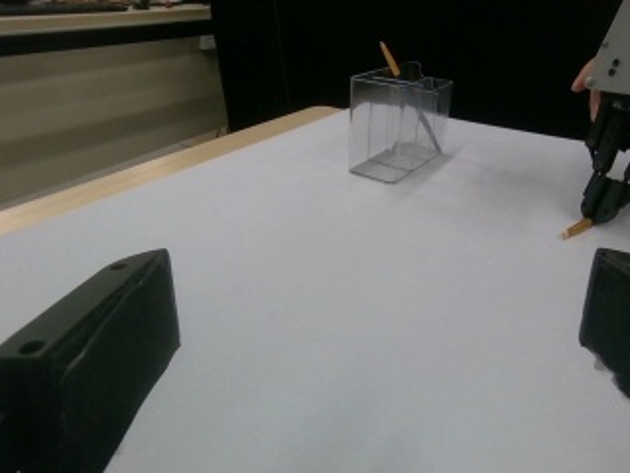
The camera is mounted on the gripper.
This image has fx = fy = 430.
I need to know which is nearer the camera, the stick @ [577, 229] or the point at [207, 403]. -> the point at [207, 403]
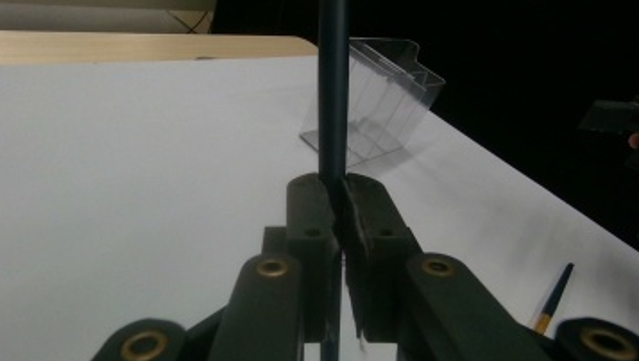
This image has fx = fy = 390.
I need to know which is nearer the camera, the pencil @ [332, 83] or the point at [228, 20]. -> the pencil @ [332, 83]
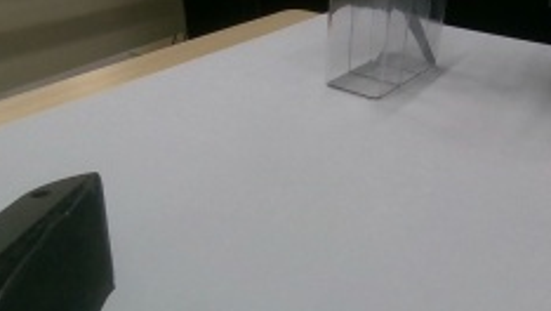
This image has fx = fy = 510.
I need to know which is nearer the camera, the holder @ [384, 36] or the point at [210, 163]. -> the point at [210, 163]
